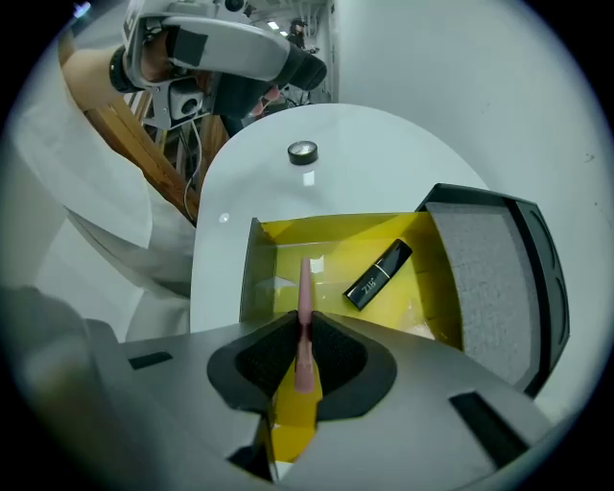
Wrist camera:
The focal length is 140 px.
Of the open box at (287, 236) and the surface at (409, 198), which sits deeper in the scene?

the surface at (409, 198)

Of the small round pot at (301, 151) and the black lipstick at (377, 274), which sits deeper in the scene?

the small round pot

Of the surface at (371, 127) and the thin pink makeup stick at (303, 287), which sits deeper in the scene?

the surface at (371, 127)

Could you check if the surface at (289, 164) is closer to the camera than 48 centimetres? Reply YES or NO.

YES

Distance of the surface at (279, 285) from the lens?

13.9 centimetres

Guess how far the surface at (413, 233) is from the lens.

13.1 centimetres

